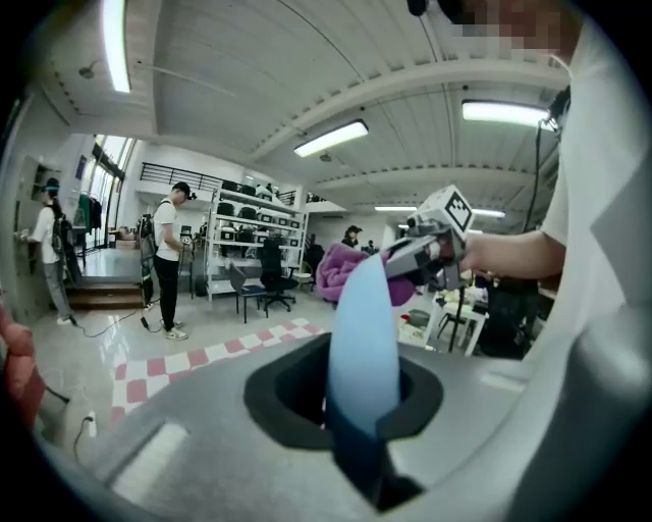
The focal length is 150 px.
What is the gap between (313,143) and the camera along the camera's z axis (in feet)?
5.950

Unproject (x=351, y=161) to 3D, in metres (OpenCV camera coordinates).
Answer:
(0.371, -1.915, 2.719)

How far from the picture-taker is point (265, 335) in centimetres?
58.2

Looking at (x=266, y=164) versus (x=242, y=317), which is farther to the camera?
(x=266, y=164)

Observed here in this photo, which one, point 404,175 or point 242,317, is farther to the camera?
point 404,175

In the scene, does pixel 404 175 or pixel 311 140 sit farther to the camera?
pixel 404 175

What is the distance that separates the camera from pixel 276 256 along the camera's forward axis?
266.4 cm

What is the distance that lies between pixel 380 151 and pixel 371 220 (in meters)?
2.748

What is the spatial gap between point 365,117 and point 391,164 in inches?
47.50

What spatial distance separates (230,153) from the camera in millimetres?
2352

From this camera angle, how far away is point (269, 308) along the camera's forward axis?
234.1 cm

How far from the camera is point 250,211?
2563 mm

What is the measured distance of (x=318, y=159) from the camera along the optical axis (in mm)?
2801

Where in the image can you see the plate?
[361,346]

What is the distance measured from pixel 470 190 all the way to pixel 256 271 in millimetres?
4709

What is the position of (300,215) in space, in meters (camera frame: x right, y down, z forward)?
(-0.817, -1.075, 3.687)

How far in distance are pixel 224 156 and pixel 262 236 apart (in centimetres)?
178.0

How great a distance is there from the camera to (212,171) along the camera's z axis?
5.084 m
